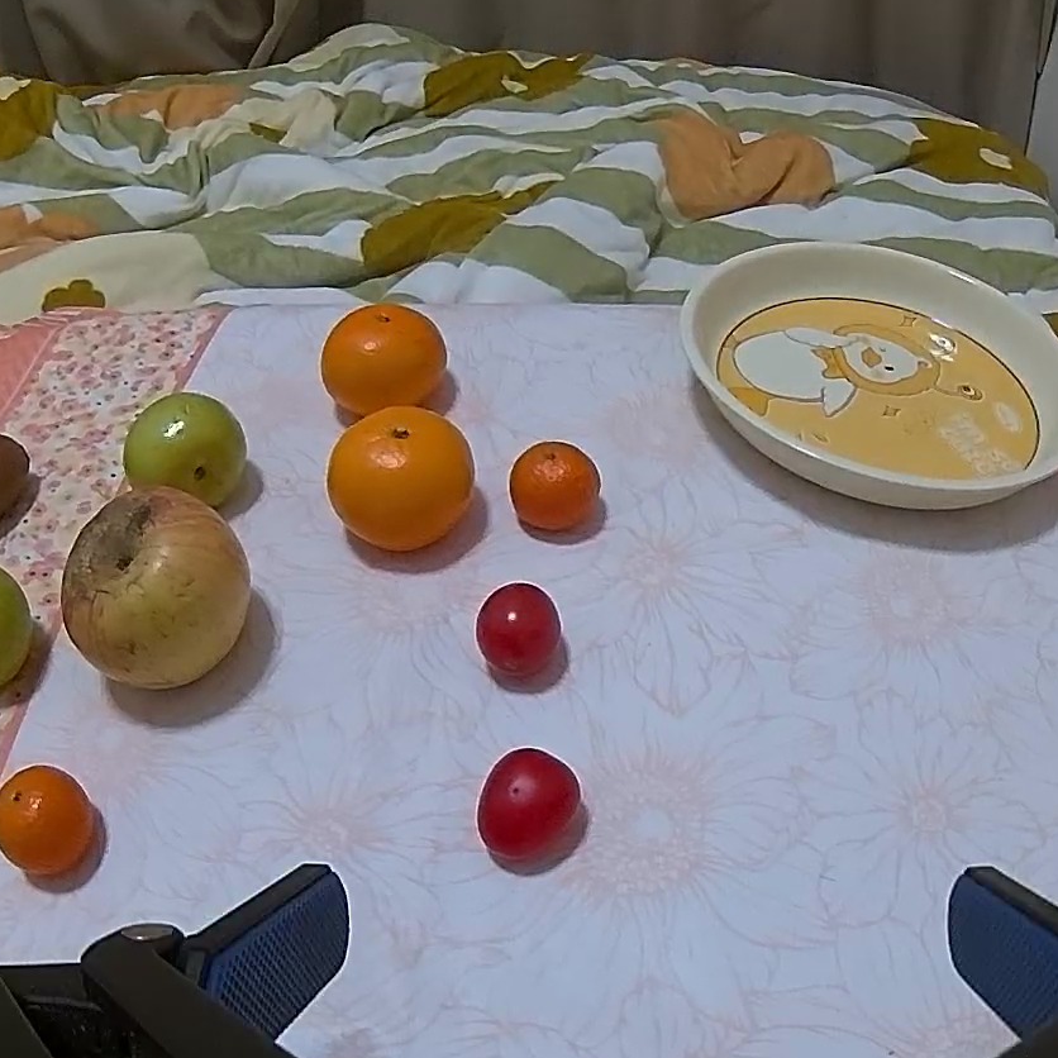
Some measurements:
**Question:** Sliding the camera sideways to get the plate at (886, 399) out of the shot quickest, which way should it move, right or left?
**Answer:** left

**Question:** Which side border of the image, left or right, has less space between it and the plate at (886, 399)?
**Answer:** right

